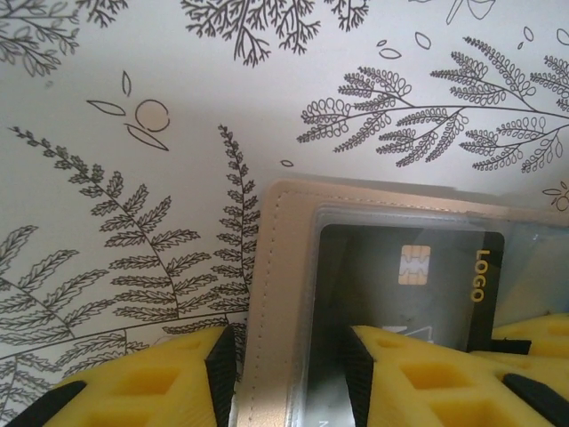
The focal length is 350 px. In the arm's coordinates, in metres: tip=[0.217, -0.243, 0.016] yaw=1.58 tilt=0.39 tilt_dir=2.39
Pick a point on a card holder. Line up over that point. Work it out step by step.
Card holder: at (280, 267)
Going straight down, the gripper lands at: (293, 339)
Offset right in the picture: about -0.003 m
Offset up in the picture: about 0.020 m
Picture right, in the arm's axes = (cos(yaw), sin(yaw)) = (cos(1.58), sin(1.58)) = (-0.009, 1.000)
Picture up, in the arm's axes = (-sin(yaw), cos(yaw)) = (-1.000, -0.009)
Move = offset right * picture right + offset up * picture up = -0.003 * (-0.009, 1.000) + 0.020 * (-1.000, -0.009) = (-0.020, -0.003) m
New position = tip + move = (0.217, -0.243) + (-0.020, -0.003) = (0.197, -0.246) m
Distance to move = sqrt((-0.020)^2 + (-0.003)^2) = 0.02022 m
Lined up already (within 0.02 m)? 0.02022 >= 0.02, so no
